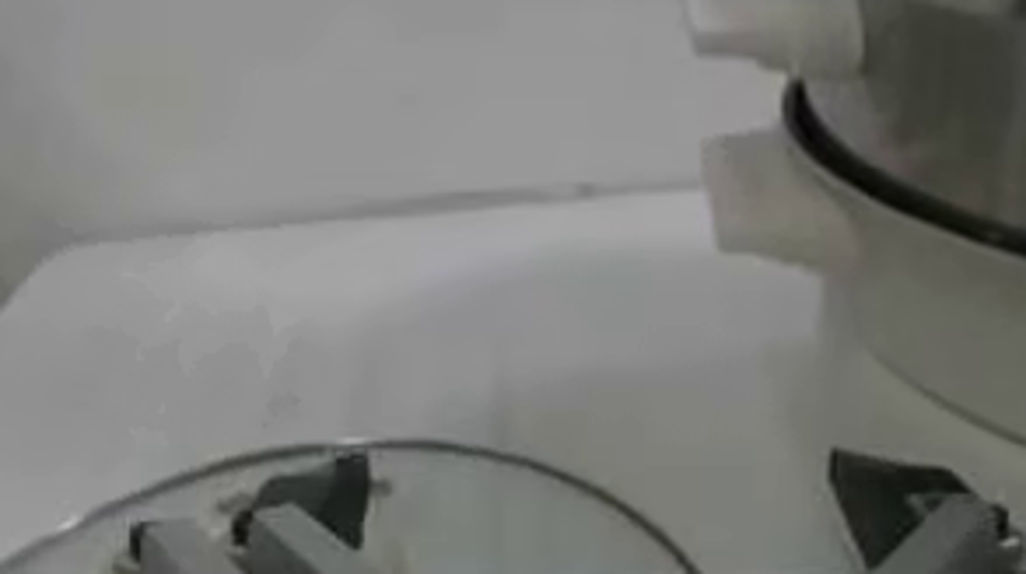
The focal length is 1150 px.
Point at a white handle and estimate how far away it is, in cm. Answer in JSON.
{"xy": [768, 15], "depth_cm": 31.3}
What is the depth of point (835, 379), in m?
0.374
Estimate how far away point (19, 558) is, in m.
0.427
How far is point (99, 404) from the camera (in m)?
0.528
